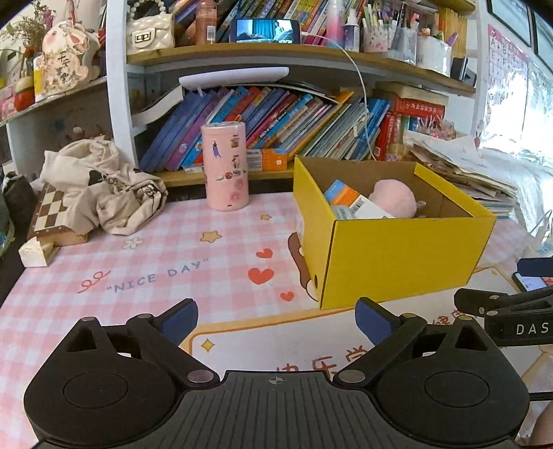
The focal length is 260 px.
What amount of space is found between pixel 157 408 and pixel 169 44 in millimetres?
570

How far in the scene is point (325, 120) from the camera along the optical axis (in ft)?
1.88

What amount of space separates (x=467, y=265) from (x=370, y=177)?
0.737 ft

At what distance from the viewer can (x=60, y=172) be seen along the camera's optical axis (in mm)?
337

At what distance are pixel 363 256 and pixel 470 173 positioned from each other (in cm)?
39.9

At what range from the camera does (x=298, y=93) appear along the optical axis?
541 millimetres

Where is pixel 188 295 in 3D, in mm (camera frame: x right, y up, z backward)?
(-111, -71, -303)

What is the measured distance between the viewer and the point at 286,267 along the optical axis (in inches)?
13.94

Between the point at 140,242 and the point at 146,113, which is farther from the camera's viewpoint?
the point at 146,113

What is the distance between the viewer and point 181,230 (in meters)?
0.43

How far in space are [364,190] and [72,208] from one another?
0.52m

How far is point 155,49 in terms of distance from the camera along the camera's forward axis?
1.205 ft

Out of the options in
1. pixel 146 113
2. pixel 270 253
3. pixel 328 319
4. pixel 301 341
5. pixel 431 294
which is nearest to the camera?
pixel 301 341

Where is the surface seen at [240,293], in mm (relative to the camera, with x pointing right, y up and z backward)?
(-46, -67, -312)

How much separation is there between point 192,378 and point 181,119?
595 millimetres

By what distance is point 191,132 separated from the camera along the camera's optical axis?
54.2 cm

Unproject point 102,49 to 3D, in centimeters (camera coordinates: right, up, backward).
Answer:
(-40.5, 43.9, -36.9)

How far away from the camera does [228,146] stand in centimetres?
42.5

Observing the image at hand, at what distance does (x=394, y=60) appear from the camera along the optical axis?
0.44 meters

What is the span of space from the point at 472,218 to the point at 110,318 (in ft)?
1.49

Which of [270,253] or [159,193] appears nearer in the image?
[270,253]

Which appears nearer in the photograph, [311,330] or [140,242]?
[311,330]

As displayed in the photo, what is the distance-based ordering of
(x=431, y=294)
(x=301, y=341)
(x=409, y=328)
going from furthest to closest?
1. (x=431, y=294)
2. (x=301, y=341)
3. (x=409, y=328)
